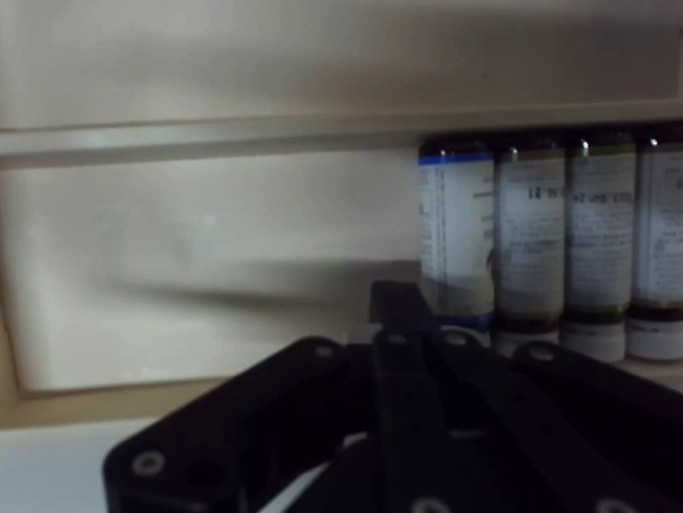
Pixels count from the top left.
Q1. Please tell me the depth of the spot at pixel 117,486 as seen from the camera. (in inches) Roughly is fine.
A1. 3 inches.

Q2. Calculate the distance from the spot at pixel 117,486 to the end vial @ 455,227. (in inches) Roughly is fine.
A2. 5 inches.

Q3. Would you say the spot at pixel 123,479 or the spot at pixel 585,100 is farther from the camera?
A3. The spot at pixel 585,100.

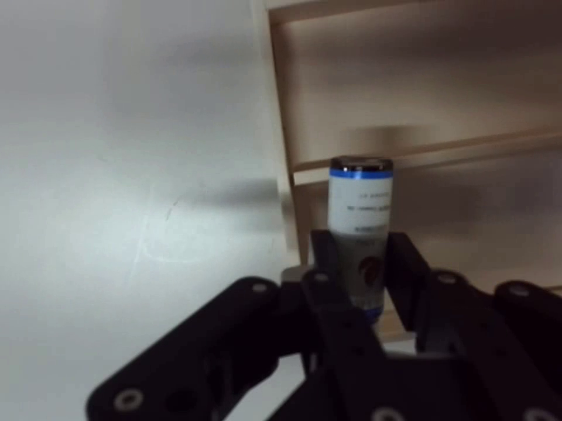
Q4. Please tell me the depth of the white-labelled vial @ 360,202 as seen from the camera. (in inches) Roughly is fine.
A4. 6 inches.

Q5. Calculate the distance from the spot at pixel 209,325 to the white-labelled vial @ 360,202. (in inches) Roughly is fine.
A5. 3 inches.

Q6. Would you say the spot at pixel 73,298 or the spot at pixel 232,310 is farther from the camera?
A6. The spot at pixel 73,298.

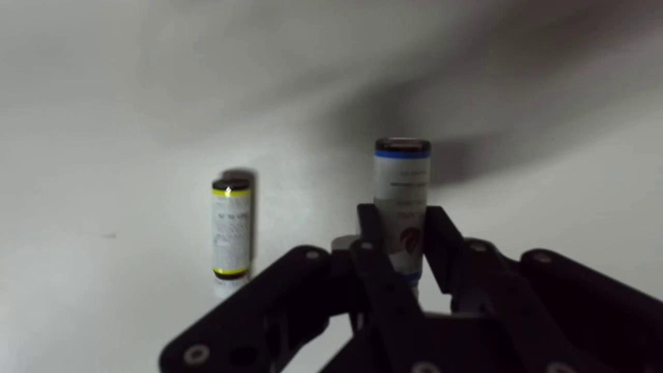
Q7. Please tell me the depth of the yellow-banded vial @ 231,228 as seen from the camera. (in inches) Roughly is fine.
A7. 9 inches.

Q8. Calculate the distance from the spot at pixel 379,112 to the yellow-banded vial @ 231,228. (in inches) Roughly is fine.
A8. 5 inches.

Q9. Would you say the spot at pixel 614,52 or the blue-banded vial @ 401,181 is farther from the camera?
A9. The spot at pixel 614,52.

